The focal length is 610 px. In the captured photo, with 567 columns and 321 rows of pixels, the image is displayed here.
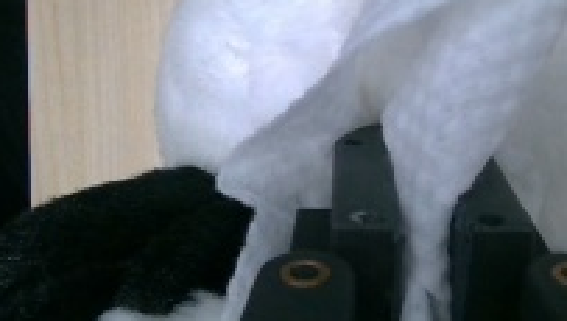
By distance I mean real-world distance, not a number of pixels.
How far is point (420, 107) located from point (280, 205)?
0.103 ft

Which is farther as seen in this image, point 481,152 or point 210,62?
point 210,62

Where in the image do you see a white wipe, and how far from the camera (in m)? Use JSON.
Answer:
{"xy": [448, 60], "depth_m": 0.081}

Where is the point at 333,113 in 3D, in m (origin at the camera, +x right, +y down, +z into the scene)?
(0.008, -0.008, 0.095)

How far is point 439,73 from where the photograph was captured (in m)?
0.082

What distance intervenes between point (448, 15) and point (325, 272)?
0.129 feet

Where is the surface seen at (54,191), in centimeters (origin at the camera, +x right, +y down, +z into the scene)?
(-8.4, 1.1, 23.6)

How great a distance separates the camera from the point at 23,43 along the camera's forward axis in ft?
1.243

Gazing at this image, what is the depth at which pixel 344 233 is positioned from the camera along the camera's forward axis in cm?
7.5

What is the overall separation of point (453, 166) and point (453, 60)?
0.015 meters

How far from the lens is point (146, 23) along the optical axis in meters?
0.244

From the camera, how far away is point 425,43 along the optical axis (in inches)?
3.31

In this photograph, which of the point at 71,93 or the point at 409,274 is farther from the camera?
the point at 71,93

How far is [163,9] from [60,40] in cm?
4.3

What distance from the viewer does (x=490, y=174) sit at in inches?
3.38

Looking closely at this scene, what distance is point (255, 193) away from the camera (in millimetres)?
103

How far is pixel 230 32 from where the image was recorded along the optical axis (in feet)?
0.373

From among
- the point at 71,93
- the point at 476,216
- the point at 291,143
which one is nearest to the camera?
the point at 476,216
